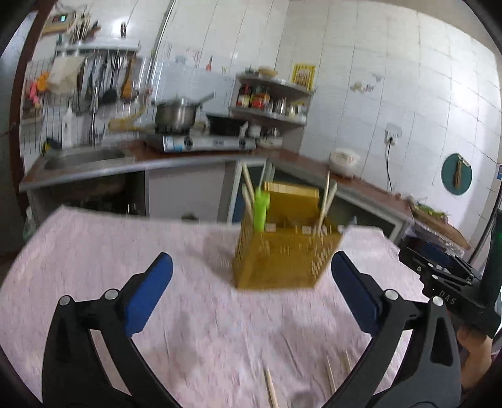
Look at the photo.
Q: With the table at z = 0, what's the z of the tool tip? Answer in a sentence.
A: The tool tip's height over the table is 0.174 m.
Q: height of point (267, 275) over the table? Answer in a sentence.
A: Point (267, 275) is 0.037 m above the table.
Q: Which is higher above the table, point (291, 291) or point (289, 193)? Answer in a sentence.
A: The one that's higher is point (289, 193).
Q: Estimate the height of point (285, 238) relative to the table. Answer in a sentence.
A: Point (285, 238) is 0.114 m above the table.
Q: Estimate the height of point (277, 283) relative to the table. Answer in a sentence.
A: Point (277, 283) is 0.017 m above the table.
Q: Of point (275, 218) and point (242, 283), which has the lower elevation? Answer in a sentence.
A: The one that's lower is point (242, 283).
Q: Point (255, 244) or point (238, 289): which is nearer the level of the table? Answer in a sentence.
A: Of point (255, 244) and point (238, 289), point (238, 289) is lower.
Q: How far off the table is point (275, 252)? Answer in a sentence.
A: Point (275, 252) is 0.088 m above the table.
